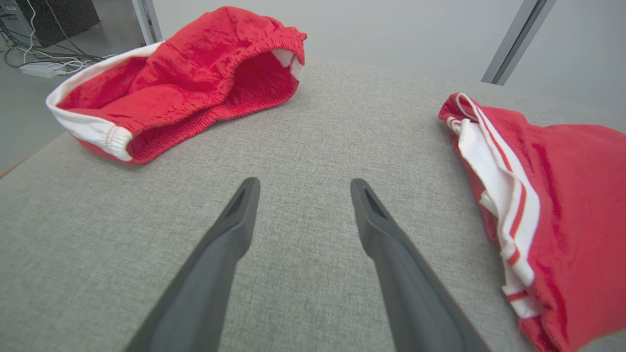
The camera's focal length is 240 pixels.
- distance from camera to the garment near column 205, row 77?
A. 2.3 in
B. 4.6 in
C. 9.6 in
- C
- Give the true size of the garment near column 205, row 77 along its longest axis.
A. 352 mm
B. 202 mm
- B
